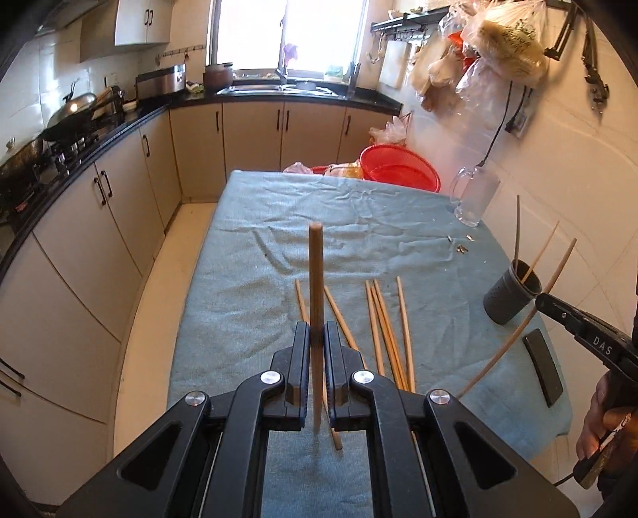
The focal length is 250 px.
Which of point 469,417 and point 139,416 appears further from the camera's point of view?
point 139,416

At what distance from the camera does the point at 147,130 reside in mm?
898

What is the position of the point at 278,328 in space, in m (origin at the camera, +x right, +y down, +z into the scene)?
(-0.049, 0.080, 0.308)

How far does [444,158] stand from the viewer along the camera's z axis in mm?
907

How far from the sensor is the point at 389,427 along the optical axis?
0.171 ft

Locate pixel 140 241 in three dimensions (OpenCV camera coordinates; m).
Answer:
(-0.918, -0.128, 1.029)

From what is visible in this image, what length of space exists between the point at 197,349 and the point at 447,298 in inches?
15.65

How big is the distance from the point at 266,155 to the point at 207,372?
1.449m

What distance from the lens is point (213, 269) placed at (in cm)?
35.4

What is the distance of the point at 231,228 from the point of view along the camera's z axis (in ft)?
1.383

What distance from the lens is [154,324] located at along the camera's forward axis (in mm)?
978

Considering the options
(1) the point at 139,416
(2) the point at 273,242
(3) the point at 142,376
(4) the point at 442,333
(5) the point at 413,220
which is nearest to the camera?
(4) the point at 442,333

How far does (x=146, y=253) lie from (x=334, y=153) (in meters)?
1.281

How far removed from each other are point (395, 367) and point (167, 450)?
0.290 meters

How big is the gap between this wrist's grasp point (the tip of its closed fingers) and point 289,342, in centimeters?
18.0

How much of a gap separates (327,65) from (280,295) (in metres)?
1.932

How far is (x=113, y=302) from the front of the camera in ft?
2.586

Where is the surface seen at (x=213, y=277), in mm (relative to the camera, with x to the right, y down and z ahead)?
(-155, 18, 343)

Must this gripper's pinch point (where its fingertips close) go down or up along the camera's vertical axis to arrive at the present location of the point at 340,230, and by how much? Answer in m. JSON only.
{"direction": "up", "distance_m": 0.100}

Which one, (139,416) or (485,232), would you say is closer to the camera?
(485,232)

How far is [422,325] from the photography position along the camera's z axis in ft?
1.114

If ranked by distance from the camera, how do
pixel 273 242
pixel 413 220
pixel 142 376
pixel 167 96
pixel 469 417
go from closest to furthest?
pixel 469 417, pixel 273 242, pixel 413 220, pixel 142 376, pixel 167 96

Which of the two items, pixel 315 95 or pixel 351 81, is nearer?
pixel 315 95

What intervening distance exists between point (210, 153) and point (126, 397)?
1459 mm

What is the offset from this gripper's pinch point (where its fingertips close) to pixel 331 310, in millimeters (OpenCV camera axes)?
(20, 28, 207)

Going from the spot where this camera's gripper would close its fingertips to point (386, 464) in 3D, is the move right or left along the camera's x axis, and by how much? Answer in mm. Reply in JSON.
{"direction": "right", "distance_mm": 16}

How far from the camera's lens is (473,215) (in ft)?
1.809
